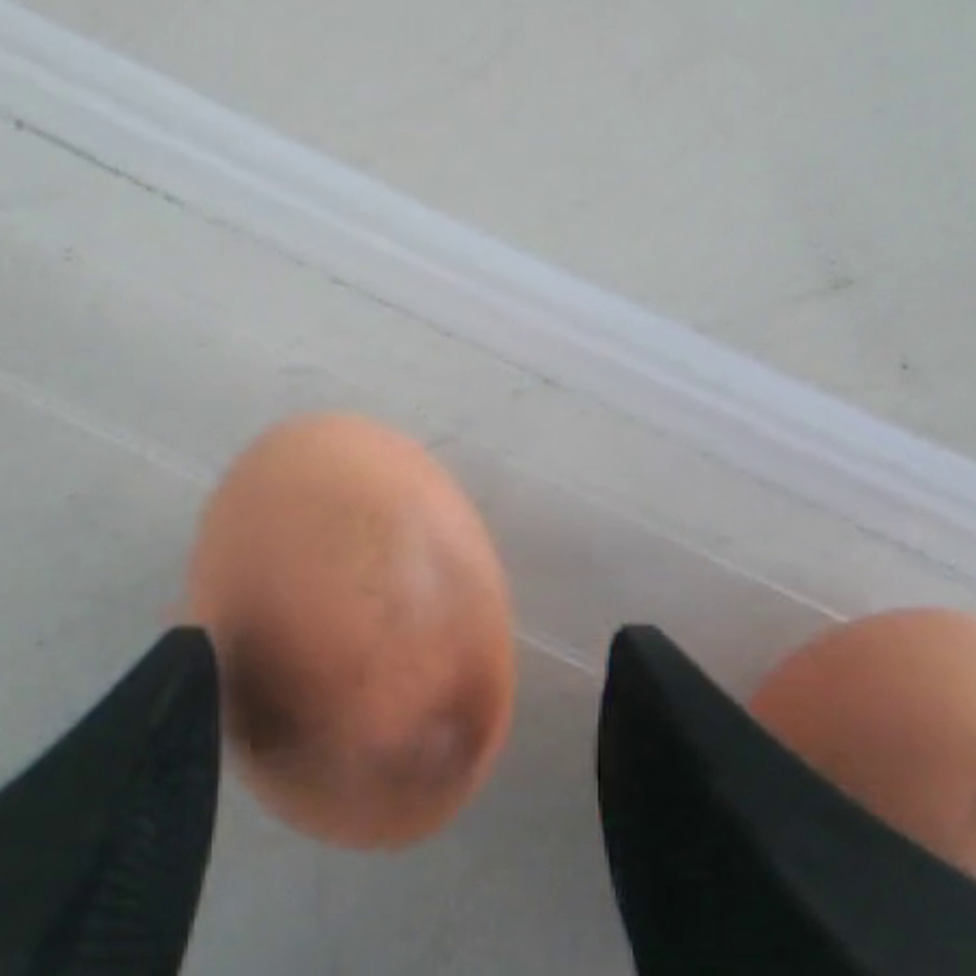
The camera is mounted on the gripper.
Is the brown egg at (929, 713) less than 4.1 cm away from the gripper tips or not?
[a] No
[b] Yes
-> [a]
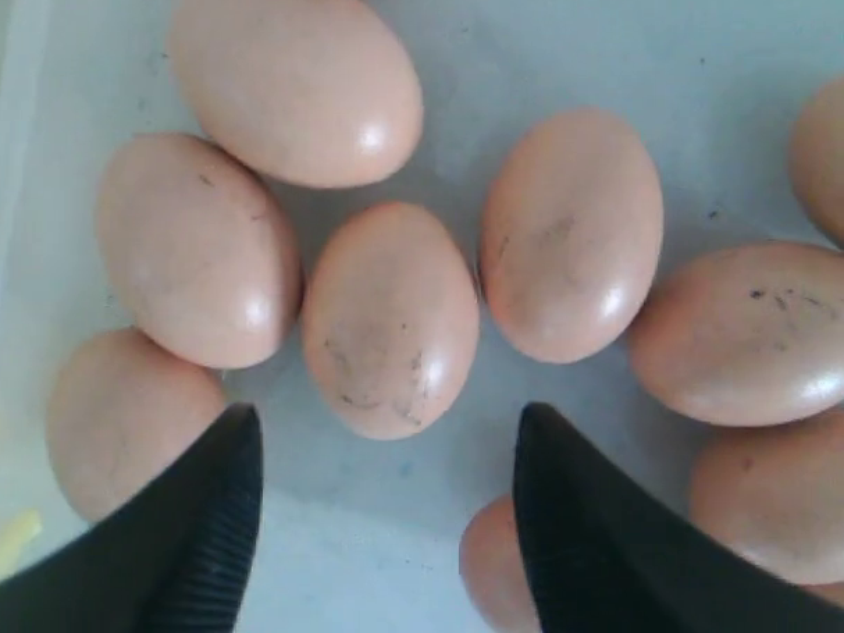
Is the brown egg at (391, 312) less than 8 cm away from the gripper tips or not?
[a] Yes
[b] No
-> [a]
